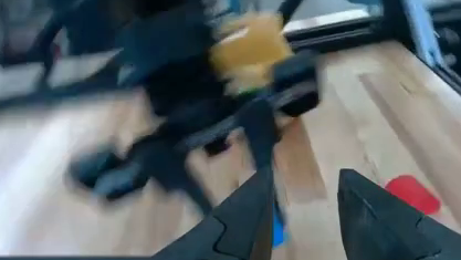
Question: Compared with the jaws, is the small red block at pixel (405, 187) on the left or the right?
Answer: right

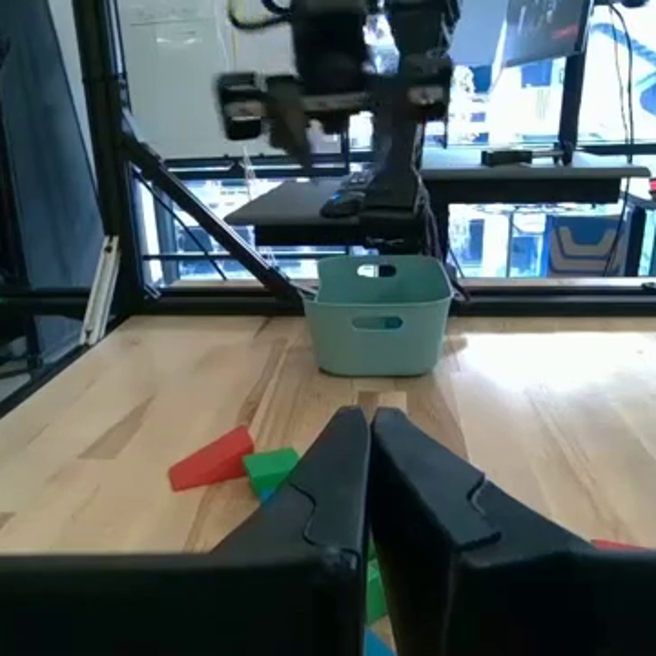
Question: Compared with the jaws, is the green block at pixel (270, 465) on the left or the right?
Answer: left

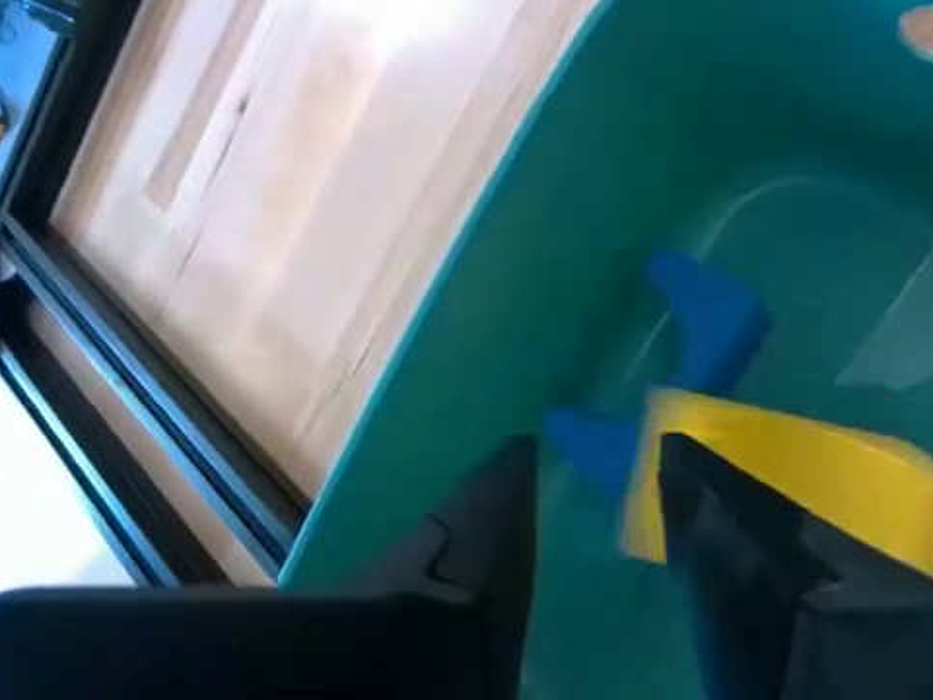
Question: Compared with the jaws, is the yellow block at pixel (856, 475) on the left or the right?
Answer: right

